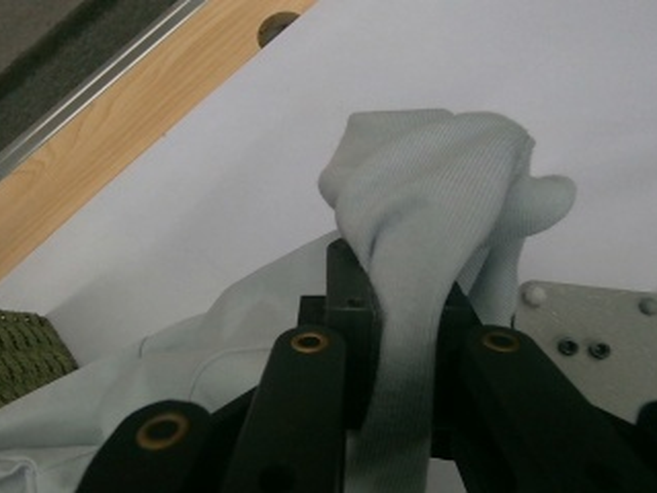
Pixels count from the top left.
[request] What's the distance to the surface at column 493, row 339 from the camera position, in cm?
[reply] About 7.5 cm from the camera.
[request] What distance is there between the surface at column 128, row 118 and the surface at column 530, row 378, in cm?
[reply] approx 43.5 cm
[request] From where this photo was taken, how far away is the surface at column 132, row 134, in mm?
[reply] Around 411 mm.
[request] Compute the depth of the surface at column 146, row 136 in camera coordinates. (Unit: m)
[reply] I'd say 0.409 m.
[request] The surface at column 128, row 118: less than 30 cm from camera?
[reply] no
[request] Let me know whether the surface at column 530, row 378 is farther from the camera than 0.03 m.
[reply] yes
